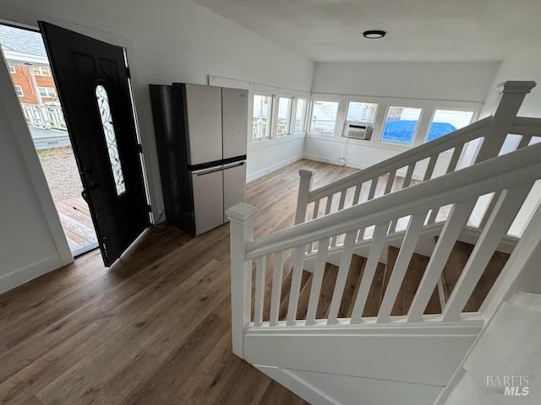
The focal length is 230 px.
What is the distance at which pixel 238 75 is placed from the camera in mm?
3738

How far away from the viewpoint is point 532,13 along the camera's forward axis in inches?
87.6

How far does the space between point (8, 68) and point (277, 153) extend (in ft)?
14.7

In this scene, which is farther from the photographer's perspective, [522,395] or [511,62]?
[511,62]

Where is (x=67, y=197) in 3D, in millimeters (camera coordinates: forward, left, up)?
(3453, 2992, 68)

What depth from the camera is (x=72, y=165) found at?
4711 mm

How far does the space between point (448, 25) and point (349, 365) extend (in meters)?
3.67

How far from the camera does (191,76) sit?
9.80ft

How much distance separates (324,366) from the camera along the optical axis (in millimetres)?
1192

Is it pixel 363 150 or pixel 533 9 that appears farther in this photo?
pixel 363 150

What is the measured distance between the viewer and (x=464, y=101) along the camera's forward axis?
483 cm

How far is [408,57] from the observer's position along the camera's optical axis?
181 inches

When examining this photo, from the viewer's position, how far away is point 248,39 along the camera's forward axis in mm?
3666

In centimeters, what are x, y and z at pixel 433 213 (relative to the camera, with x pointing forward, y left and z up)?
(166, -115, -8)

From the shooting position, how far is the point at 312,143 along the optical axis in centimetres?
680

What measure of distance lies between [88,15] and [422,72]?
5.79m

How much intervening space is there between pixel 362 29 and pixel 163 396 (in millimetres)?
4189

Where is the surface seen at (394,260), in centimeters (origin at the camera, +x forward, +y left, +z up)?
(164, -86, -40)

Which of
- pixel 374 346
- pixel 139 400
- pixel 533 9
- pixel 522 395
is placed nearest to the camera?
pixel 522 395

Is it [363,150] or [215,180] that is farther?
[363,150]

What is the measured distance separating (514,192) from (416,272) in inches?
41.6

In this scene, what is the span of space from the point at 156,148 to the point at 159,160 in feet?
0.49

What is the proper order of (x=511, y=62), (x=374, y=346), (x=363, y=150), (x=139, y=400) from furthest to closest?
1. (x=363, y=150)
2. (x=511, y=62)
3. (x=139, y=400)
4. (x=374, y=346)
